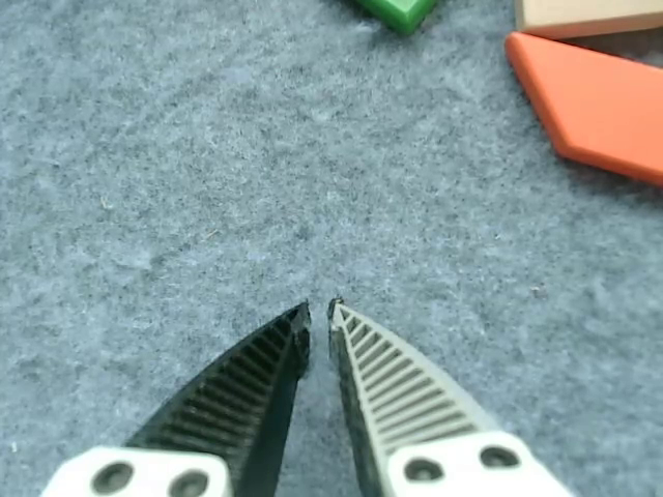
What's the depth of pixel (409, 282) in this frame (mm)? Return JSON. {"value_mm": 128}
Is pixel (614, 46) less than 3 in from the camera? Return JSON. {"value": false}
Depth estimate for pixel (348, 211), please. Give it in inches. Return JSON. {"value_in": 5.2}
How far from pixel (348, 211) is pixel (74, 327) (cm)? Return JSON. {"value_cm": 9.3}
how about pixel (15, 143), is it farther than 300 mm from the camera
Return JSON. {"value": false}
